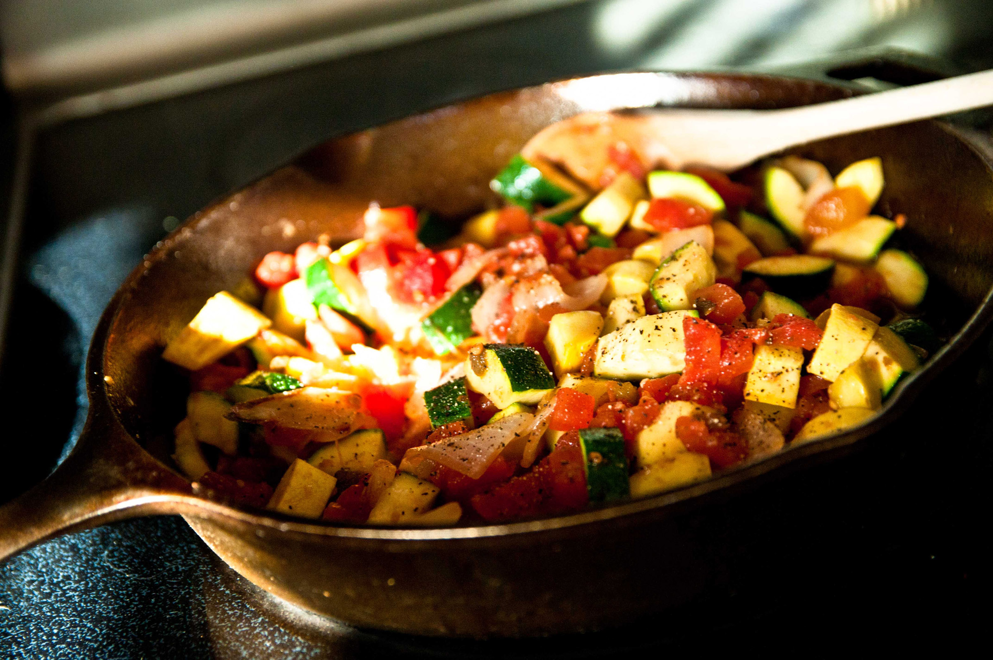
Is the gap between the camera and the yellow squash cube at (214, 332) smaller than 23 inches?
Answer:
yes
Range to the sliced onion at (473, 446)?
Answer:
The sliced onion at (473, 446) is at a depth of 10.8 inches.
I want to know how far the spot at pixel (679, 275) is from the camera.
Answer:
Seen from the camera, the spot at pixel (679, 275) lies at a depth of 12.0 inches.
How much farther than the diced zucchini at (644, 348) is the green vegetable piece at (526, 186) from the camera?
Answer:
From the camera, the green vegetable piece at (526, 186) is more distant than the diced zucchini at (644, 348) by 3.9 inches.
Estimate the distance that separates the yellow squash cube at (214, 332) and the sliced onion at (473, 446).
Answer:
A straight line from the yellow squash cube at (214, 332) to the sliced onion at (473, 446) would be 3.9 inches long.
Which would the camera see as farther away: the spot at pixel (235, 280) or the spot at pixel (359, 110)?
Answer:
Comparing the spot at pixel (359, 110) and the spot at pixel (235, 280), the more distant object is the spot at pixel (359, 110).
